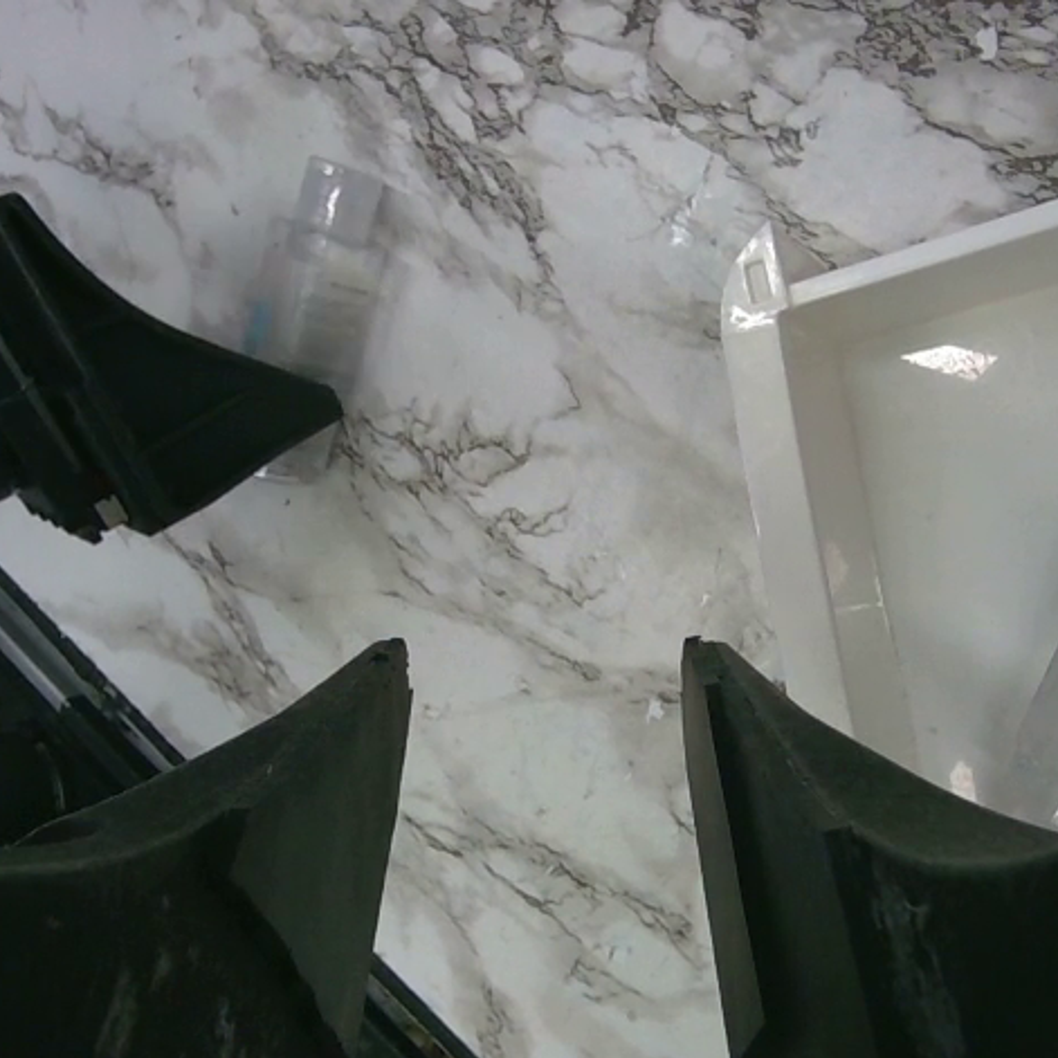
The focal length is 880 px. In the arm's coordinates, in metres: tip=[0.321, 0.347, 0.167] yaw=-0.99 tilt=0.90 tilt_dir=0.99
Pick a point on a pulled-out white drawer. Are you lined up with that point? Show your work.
Pulled-out white drawer: pixel (789, 475)
Spot straight below the gripper: (779, 576)
Error right in the picture ≈ 0.022 m
Error up in the picture ≈ 0.031 m
Picture right, in the arm's axes = (cos(yaw), sin(yaw)) = (cos(-0.99), sin(-0.99)) = (0.549, -0.836)
Picture up, in the arm's axes = (-sin(yaw), cos(yaw)) = (0.836, 0.549)
Move = error right * picture right + error up * picture up = 0.022 * (0.549, -0.836) + 0.031 * (0.836, 0.549) = (0.038, -0.001) m
Target = tip + move = (0.321, 0.347) + (0.038, -0.001) = (0.359, 0.346) m
Length of the move = sqrt(0.038^2 + (-0.001)^2) = 0.038 m
Lined up (within 0.02 m)? 0.038 >= 0.02, so no
